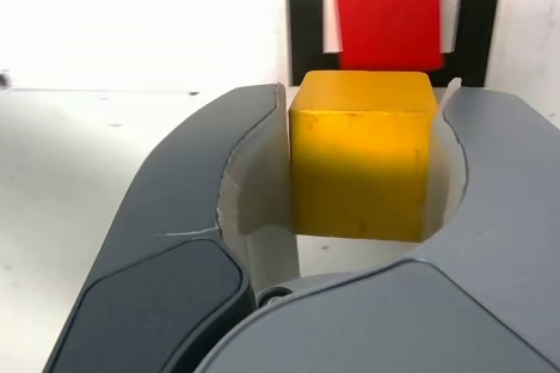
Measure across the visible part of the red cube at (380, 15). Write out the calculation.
Physical size ≈ 3.8 cm
Endpoints: (338, 18), (440, 11)
Size in the image = sqrt((440 - 338)^2 + (18 - 11)^2) = 102 px
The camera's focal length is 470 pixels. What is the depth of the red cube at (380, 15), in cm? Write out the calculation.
Distance = focal length * physical size / size in the image = 470 * 3.8 / 102 = 17.5 cm
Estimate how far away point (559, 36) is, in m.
0.215
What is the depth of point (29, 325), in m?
0.360
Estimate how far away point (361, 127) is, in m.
0.119
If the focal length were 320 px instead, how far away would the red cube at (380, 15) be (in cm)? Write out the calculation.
Distance = focal length * physical size / size in the image = 320 * 3.8 / 102 = 11.9 cm
